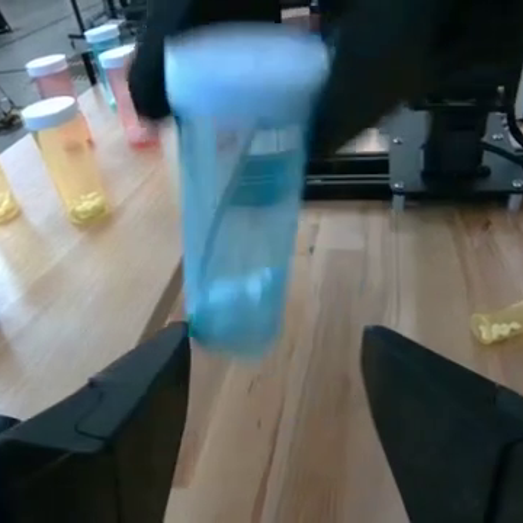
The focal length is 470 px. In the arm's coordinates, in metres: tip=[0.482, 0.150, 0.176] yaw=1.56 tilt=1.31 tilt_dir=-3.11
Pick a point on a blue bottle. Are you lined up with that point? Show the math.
Blue bottle: at (244, 67)
Going straight down, the gripper lands at: (286, 347)
Offset right in the image ≈ 0.001 m
Offset up in the image ≈ 0.005 m
Image right, in the arm's axes = (cos(yaw), sin(yaw)) = (cos(1.56), sin(1.56)) = (0.011, 1.000)
Image up, in the arm's axes = (-sin(yaw), cos(yaw)) = (-1.000, 0.011)
Move = offset right × image right + offset up × image up = 0.001 × (0.011, 1.000) + 0.005 × (-1.000, 0.011) = (-0.005, 0.001) m
Target = tip + move = (0.482, 0.150) + (-0.005, 0.001) = (0.477, 0.151) m
Distance to move = √((-0.005)² + 0.001²) = 0.005 m
Lined up (within 0.02 m)? 0.005 < 0.02, so yes
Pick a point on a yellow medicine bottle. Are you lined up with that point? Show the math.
Yellow medicine bottle: at (54, 118)
Going straight down, the gripper lands at: (286, 347)
Offset right in the image ≈ -0.095 m
Offset up in the image ≈ 0.138 m
Image right, in the arm's axes = (cos(yaw), sin(yaw)) = (cos(1.56), sin(1.56)) = (0.011, 1.000)
Image up, in the arm's axes = (-sin(yaw), cos(yaw)) = (-1.000, 0.011)
Move = offset right × image right + offset up × image up = -0.095 × (0.011, 1.000) + 0.138 × (-1.000, 0.011) = (-0.139, -0.093) m
Target = tip + move = (0.482, 0.150) + (-0.139, -0.093) = (0.343, 0.057) m
Distance to move = √((-0.139)² + (-0.093)²) = 0.167 m
Lined up (within 0.02 m)? 0.167 ≥ 0.02, so no
